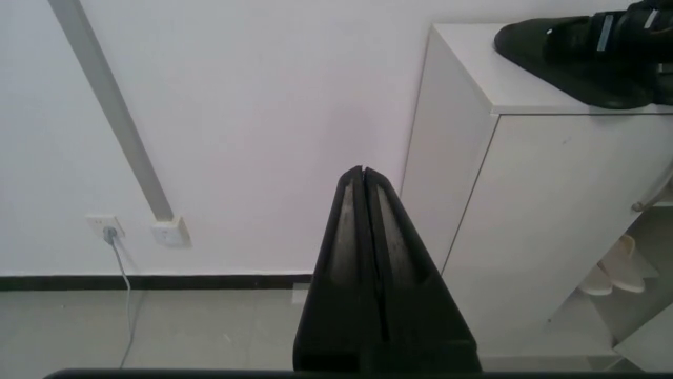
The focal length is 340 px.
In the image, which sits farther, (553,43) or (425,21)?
(425,21)

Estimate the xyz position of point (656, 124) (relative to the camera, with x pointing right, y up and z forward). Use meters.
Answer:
(0.296, 0.064, 0.313)

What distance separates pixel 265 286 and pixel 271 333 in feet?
0.381

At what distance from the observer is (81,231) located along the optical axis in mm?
741

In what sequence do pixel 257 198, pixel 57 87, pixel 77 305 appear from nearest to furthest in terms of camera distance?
pixel 57 87, pixel 257 198, pixel 77 305

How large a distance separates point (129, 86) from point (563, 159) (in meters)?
0.595

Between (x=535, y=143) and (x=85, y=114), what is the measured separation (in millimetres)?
650

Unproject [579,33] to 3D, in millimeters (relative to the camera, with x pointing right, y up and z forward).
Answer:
(239, 157, 332)

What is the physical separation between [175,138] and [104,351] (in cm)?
55.3

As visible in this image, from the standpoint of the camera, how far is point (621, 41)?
33.2cm

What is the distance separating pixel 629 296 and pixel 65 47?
1041mm

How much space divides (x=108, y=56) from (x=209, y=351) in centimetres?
63.2

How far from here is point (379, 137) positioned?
23.61 inches

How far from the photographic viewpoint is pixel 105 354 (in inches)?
30.51

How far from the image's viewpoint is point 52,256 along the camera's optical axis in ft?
2.607

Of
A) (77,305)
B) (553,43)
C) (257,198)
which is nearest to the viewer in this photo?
(553,43)

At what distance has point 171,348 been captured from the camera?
2.576 ft

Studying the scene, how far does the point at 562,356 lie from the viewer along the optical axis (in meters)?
0.720

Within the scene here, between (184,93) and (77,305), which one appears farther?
(77,305)

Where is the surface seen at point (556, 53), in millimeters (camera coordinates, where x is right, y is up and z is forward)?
(213, 135, 327)

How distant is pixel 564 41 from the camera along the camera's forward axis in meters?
0.328

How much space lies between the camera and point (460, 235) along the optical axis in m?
0.401

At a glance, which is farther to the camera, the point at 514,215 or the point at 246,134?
the point at 246,134
